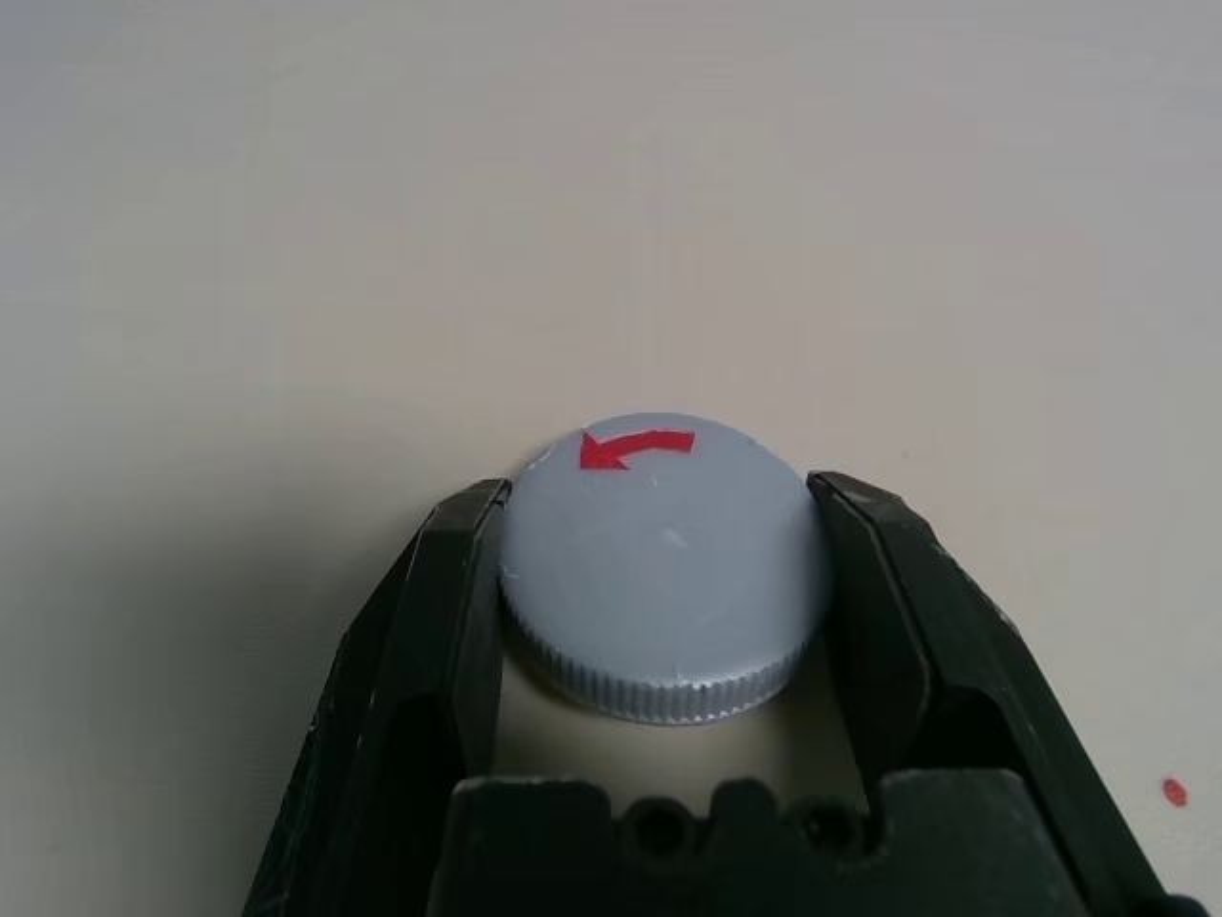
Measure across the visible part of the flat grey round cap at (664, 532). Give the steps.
True size: about 5.0 cm
Opposite edges: (664, 413), (664, 725)
Apparent size = 725 - 413 = 312 px
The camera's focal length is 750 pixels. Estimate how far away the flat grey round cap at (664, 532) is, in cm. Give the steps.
Distance = focal length * true size / apparent size = 750 * 5.0 / 312 = 12.0 cm
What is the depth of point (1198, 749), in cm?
12.2
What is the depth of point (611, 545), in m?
0.112
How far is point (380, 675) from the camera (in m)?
0.079
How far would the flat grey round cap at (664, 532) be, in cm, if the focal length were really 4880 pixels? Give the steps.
Distance = focal length * true size / apparent size = 4880 * 5.0 / 312 = 78.2 cm
